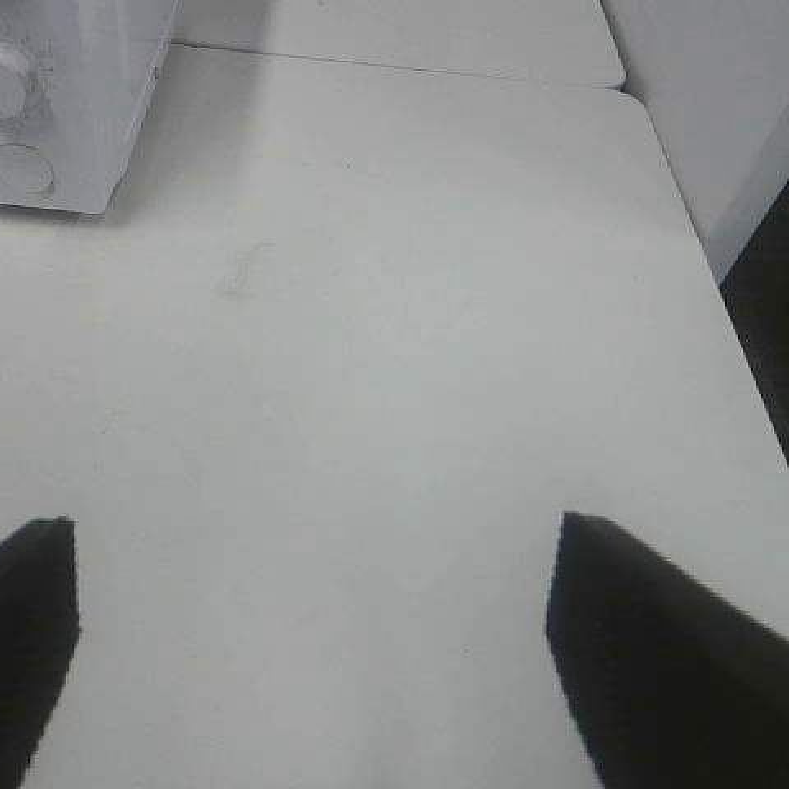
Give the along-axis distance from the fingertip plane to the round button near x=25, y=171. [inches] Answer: About 15.3 inches along the axis.
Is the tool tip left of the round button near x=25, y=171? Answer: nope
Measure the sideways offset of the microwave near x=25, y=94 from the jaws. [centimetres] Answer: Looks like 14.2 centimetres left.
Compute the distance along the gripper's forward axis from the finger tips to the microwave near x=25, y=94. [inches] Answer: It's 13.7 inches.
